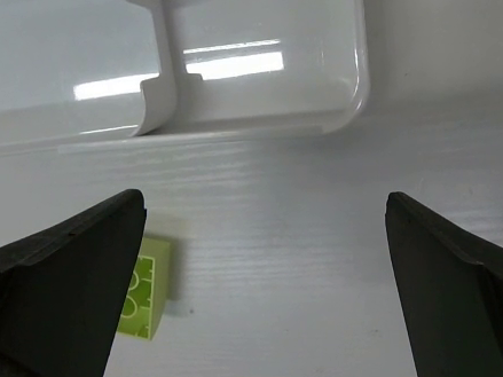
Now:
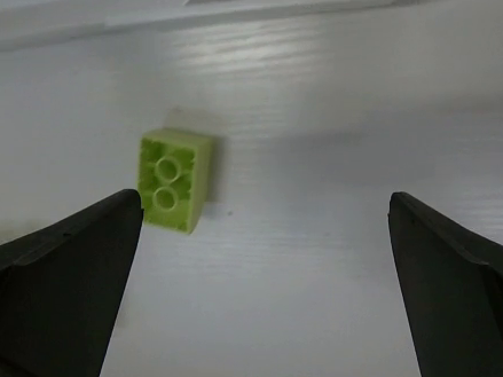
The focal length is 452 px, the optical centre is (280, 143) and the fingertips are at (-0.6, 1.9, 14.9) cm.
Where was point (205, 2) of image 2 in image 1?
[158, 124]
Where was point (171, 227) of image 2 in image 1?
[131, 334]
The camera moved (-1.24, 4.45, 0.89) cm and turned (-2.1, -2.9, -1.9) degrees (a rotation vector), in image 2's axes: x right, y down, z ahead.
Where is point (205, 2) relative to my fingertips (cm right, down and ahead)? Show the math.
Match in image 1: (158, 124)
Lens distortion: small
With the camera's turn undone = (158, 124) rotated by (2.1, 2.9, 1.9) degrees = (183, 104)
Parallax in y = 104 - 2 = 102 px
Pixels from centre = 104 - 143 = -39 px
Depth = (focal length * move down - pixels from centre * move ahead) / parallax = (452 * 4.45 - (-39) * 0.89) / 102 = (2011.4 - (-34.71)) / 102 = 2046.11 / 102 = 20.1 cm
Right of the camera = (x - centre x) * depth / focal length = (205 - 280) * 20.1 / 452 = -3.3 cm
Down from the camera = (y - centre y) * depth / focal length = (2 - 143) * 20.1 / 452 = -6.3 cm
From the fingertips = (right, down, depth) - fingertips = (-3.3, -6.3, 20.1) - (-0.6, 1.9, 14.9) = (-2.7, -8.2, 5.2) cm
If I closed now, would that point be between the fingertips? no
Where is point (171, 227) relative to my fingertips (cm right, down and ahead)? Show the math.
Match in image 1: (131, 334)
Lens distortion: small
With the camera's turn undone = (131, 334) rotated by (2.1, 2.9, 1.9) degrees = (152, 308)
Parallax in y = 308 - 227 = 81 px
Pixels from centre = 308 - 143 = 165 px
Depth = (focal length * move down - pixels from centre * move ahead) / parallax = (452 * 4.45 - 165 * 0.89) / 81 = (2011.4 - 146.85) / 81 = 1864.55 / 81 = 23.0 cm
Right of the camera = (x - centre x) * depth / focal length = (171 - 280) * 23.0 / 452 = -5.5 cm
Down from the camera = (y - centre y) * depth / focal length = (227 - 143) * 23.0 / 452 = 4.3 cm
From the fingertips = (right, down, depth) - fingertips = (-5.5, 4.3, 23.0) - (-0.6, 1.9, 14.9) = (-4.9, 2.4, 8.1) cm
If I closed now, would that point be between the fingertips? no
